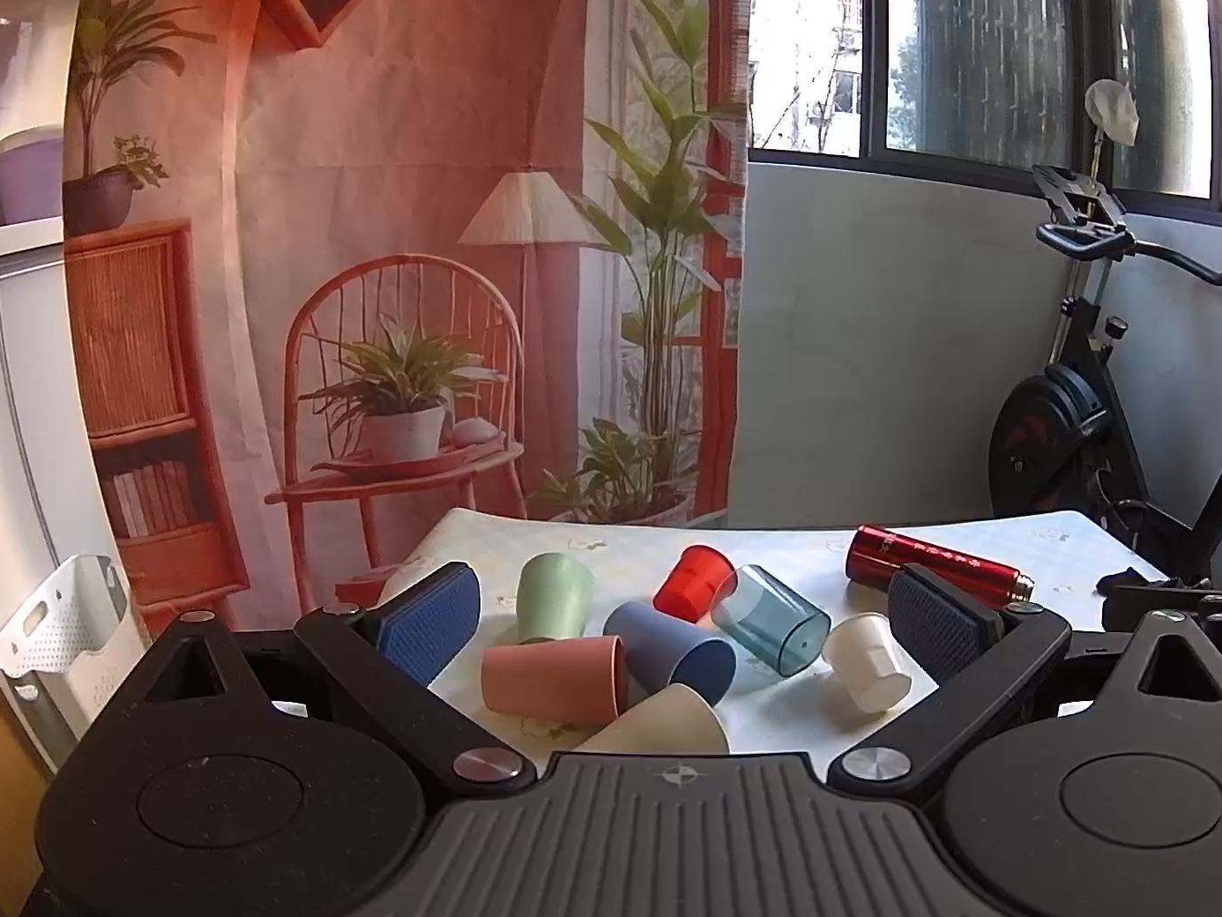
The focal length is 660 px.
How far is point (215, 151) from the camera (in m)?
0.68
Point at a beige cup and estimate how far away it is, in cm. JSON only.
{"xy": [672, 719], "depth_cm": 39.7}
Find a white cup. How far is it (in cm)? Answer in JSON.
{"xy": [862, 652], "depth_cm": 49.4}
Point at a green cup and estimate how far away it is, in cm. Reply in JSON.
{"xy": [559, 584], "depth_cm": 55.8}
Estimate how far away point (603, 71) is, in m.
1.02
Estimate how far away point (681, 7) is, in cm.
107.5
